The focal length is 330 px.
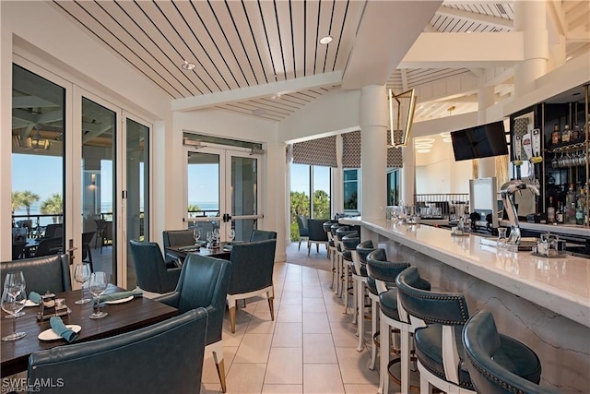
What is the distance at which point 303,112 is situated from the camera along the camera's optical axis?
6613mm

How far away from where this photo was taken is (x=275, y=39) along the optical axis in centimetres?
360

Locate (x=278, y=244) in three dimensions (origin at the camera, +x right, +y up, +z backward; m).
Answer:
(-0.36, -1.05, -7.27)

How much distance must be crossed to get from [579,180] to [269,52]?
4.24 meters

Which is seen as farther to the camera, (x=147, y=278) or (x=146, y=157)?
(x=146, y=157)

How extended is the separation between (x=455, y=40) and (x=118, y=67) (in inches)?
172

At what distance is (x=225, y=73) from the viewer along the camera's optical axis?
4527 millimetres

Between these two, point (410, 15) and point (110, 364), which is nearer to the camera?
point (110, 364)

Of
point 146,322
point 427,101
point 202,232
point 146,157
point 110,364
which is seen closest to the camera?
point 110,364

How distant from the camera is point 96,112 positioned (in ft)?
12.7

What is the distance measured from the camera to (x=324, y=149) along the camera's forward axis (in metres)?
9.47

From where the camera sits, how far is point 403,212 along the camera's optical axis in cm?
398

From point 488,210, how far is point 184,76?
13.6ft

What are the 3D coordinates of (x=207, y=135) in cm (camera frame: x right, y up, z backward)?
(-169, 120, -633)

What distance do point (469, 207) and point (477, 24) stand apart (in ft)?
16.0

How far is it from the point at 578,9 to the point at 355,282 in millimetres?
6832

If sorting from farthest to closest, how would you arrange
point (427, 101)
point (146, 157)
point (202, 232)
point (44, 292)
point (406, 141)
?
point (427, 101)
point (202, 232)
point (146, 157)
point (406, 141)
point (44, 292)

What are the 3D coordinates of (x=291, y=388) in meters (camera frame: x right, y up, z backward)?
(-0.02, -1.44, -2.46)

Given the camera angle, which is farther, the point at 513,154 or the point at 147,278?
the point at 513,154

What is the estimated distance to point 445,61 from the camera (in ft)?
14.3

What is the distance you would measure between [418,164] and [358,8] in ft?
43.0

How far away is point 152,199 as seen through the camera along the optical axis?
5410 millimetres

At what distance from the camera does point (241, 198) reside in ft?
23.0
